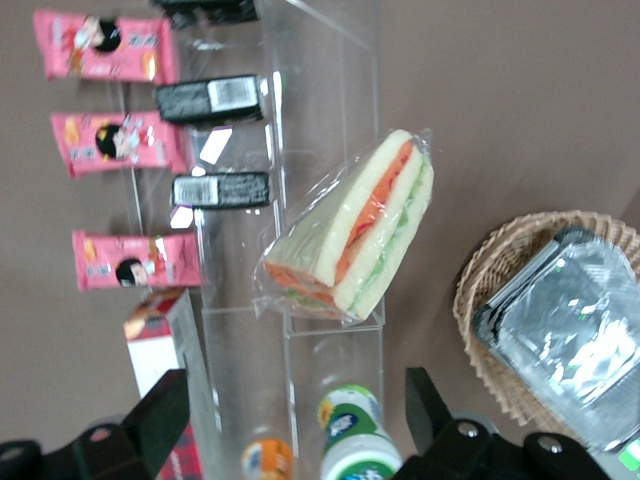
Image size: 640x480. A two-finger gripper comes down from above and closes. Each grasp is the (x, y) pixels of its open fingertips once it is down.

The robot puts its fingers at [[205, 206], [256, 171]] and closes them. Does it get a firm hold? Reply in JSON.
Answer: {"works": false, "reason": "too_narrow"}

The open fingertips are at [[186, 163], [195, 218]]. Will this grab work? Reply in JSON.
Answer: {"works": true}

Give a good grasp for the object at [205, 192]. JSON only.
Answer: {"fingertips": [[225, 157], [231, 219]]}

